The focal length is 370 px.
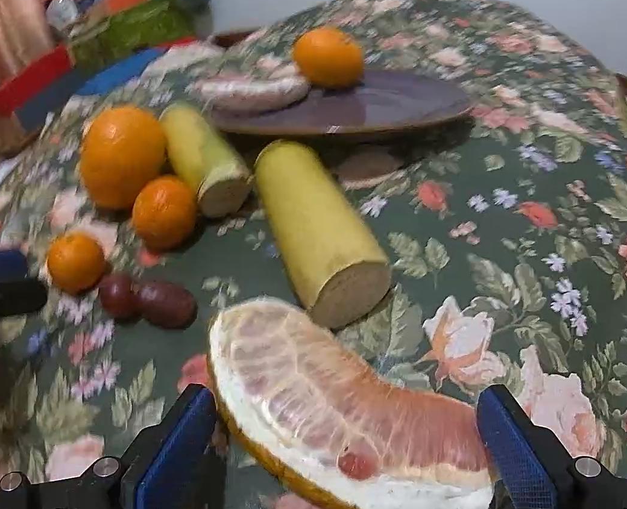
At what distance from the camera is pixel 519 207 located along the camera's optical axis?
0.181m

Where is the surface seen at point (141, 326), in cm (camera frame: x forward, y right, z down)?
(15.0, -7.6, 3.0)

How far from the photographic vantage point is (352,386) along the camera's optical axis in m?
0.111

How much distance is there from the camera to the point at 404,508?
8.1 centimetres

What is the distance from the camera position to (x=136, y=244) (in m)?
0.197

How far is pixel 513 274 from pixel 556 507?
117mm

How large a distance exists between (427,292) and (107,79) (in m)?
1.073

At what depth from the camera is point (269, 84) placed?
27.0 centimetres

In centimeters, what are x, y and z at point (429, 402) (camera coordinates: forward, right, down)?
(10.8, 3.7, 4.7)

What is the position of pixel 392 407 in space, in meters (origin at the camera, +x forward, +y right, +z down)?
(0.106, 0.024, 0.047)

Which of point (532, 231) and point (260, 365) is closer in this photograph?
point (260, 365)

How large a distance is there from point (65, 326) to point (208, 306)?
0.078 m

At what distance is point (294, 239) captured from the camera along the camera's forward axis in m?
0.150

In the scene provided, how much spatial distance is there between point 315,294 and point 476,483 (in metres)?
0.083

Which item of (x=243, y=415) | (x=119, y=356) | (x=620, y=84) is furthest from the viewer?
(x=620, y=84)

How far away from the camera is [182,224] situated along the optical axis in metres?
0.182

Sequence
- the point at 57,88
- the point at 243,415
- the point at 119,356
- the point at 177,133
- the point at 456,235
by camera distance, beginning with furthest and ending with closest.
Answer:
the point at 57,88, the point at 177,133, the point at 456,235, the point at 119,356, the point at 243,415

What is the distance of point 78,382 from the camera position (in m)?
0.129

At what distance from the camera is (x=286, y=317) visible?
0.433 feet

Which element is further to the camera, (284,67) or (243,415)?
(284,67)

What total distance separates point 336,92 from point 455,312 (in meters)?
0.233

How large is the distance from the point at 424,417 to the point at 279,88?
25.5 centimetres

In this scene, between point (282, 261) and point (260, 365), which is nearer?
point (260, 365)
